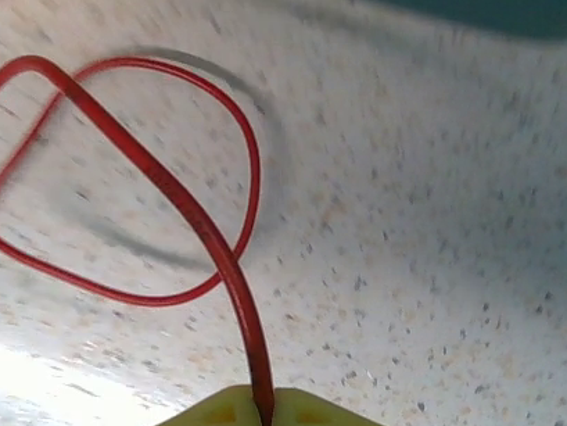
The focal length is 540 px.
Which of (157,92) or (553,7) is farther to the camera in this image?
(157,92)

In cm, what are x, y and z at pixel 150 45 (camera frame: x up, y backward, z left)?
(5.8, -18.6, 4.6)

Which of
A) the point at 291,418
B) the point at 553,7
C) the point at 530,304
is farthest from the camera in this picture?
the point at 530,304

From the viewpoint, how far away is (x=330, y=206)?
18.6 centimetres

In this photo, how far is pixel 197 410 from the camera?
82 mm

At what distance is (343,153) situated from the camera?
0.19 metres

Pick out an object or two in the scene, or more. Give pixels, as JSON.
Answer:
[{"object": "loose red cable", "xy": [176, 210]}]

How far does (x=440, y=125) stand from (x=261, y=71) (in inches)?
2.49

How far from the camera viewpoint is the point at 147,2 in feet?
0.61

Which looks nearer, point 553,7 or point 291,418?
point 291,418

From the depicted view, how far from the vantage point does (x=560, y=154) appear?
0.606ft

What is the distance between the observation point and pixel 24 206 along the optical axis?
187 millimetres

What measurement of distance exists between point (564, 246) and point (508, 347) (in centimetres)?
3.9

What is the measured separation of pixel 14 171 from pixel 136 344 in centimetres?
7.5

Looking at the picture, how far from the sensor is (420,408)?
185mm

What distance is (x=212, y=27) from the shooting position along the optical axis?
18.6 cm

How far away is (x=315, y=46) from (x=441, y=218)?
0.237 feet

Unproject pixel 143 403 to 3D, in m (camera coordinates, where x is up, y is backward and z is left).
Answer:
(-0.066, -0.186, 0.049)
